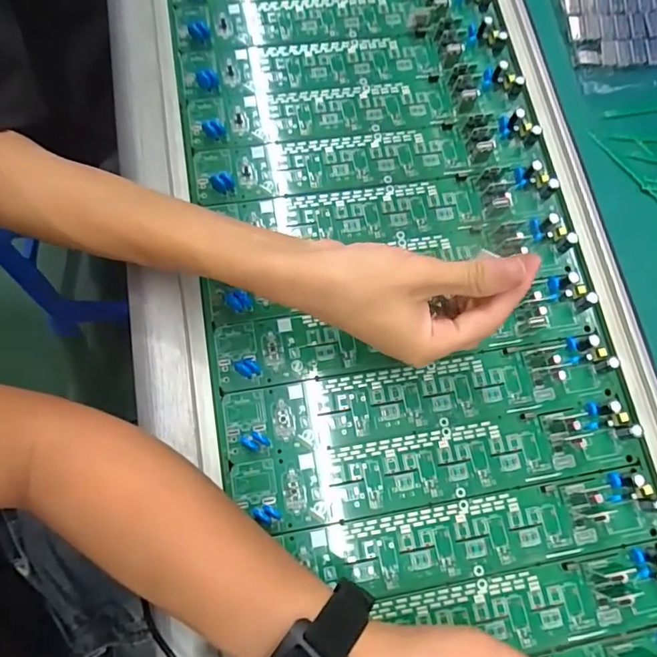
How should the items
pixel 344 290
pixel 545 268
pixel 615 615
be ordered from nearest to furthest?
pixel 344 290, pixel 615 615, pixel 545 268

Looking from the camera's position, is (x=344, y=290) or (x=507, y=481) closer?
(x=344, y=290)

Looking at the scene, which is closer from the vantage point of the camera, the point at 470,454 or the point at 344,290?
the point at 344,290

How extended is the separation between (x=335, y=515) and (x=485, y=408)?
0.127 meters

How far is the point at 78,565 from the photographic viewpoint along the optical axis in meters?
0.408

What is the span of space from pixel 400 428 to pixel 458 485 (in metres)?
0.053

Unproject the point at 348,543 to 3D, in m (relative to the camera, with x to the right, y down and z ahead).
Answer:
(0.013, 0.138, 0.325)

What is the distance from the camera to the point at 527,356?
368 mm

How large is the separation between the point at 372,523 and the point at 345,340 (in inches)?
4.88

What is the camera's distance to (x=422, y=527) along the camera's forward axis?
33.1cm

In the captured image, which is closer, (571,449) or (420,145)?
(571,449)

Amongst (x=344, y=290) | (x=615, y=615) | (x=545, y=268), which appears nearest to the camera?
(x=344, y=290)

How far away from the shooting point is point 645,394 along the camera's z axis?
0.362 meters

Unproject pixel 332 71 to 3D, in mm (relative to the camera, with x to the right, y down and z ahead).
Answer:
(4, -219, 429)

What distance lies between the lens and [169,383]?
335mm

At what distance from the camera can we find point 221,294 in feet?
1.202

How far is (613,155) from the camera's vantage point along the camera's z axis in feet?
1.335

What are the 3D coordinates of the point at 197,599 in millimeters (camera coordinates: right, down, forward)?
(-66, 136, 254)

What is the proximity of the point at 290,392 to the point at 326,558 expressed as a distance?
0.109 metres

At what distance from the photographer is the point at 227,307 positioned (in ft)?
1.182

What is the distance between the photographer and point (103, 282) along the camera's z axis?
111.8 cm

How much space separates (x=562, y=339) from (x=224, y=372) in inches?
9.74

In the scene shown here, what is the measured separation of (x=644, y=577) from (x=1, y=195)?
0.470m
